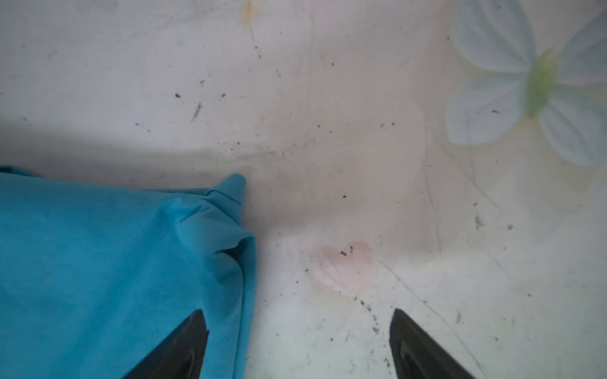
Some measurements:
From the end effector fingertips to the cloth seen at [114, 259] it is 0.093 m.
